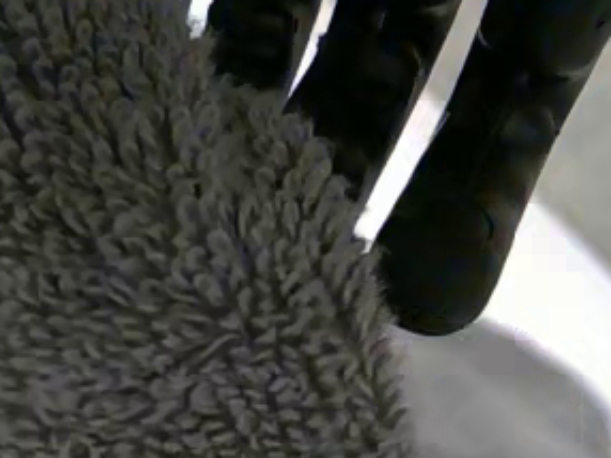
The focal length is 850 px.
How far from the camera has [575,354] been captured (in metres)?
0.556

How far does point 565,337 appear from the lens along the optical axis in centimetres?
56.8

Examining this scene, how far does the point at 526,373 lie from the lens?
1.657ft

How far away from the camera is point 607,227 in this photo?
2.310ft

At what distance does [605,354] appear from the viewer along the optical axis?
577mm

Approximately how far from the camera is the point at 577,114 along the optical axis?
733 millimetres

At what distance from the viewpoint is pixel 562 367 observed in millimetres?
535
